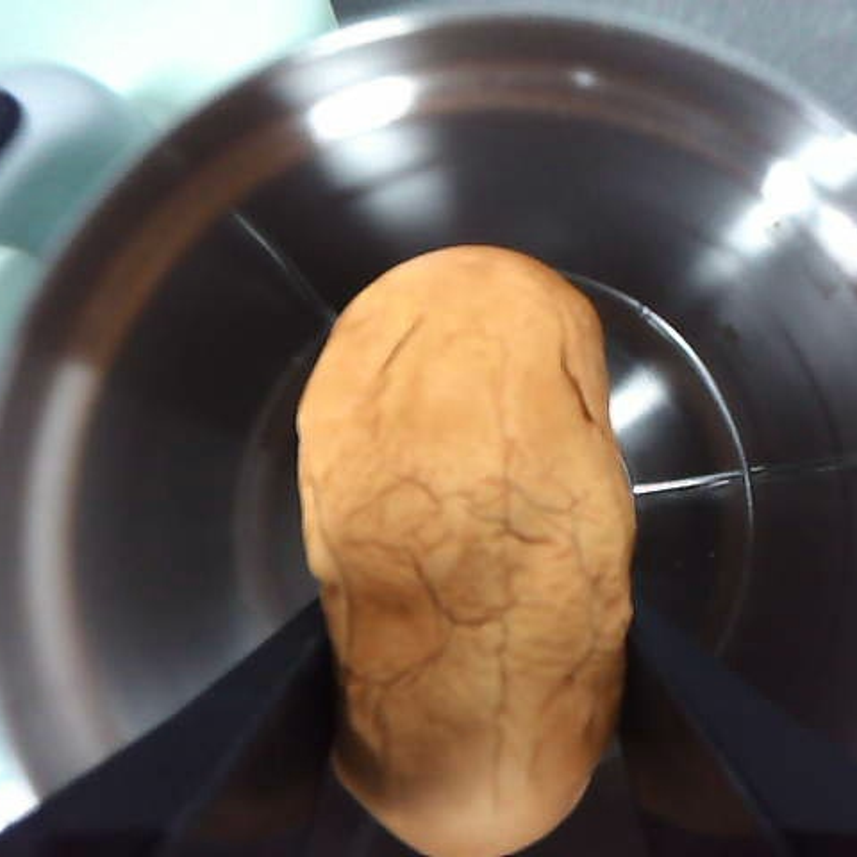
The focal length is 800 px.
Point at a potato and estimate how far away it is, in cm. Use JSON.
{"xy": [466, 556], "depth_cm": 9.3}
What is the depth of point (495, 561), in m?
0.094
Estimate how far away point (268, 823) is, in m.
0.090
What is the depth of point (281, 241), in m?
0.154
